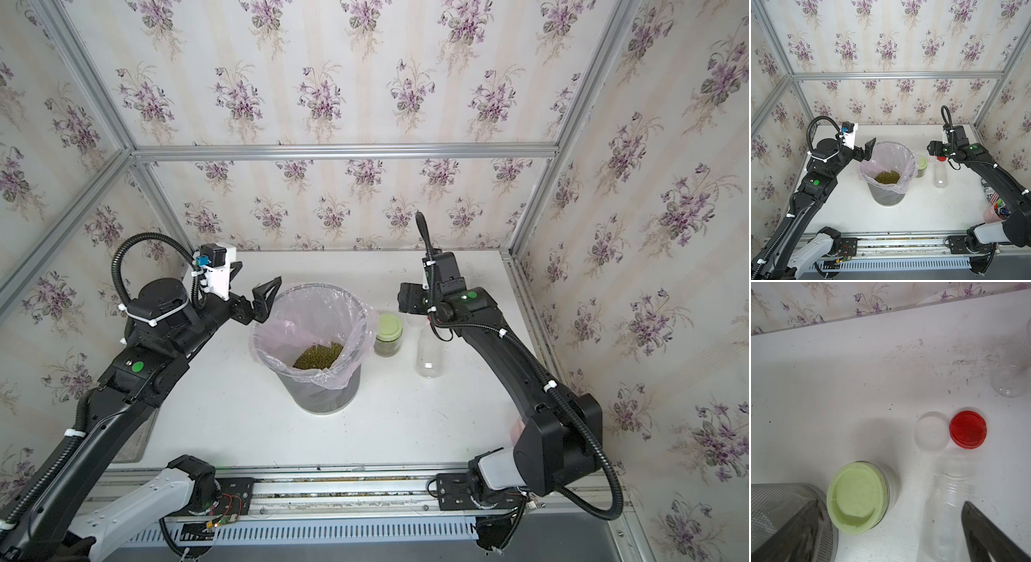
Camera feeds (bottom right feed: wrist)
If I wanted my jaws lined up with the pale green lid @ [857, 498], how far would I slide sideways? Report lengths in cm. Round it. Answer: 4 to the left
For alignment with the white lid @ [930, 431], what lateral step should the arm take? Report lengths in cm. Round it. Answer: 8 to the right
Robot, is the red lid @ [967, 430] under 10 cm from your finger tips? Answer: no
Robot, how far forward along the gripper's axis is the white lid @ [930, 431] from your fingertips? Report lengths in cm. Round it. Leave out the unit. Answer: 20
